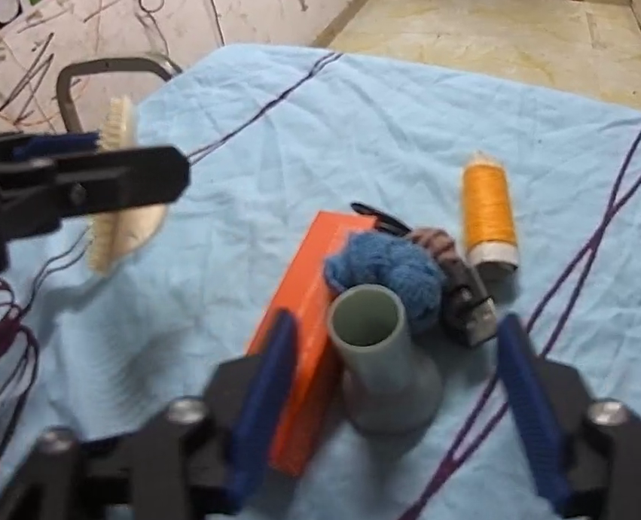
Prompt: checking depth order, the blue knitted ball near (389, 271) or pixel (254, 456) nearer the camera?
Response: pixel (254, 456)

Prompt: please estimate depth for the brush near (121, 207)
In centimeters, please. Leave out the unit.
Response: 12.9

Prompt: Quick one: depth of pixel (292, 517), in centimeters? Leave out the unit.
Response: 12.6

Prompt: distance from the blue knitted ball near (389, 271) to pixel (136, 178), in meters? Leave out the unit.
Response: 0.080

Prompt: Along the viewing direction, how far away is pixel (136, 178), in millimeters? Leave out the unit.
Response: 131

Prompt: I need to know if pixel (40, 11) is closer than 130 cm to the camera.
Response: yes

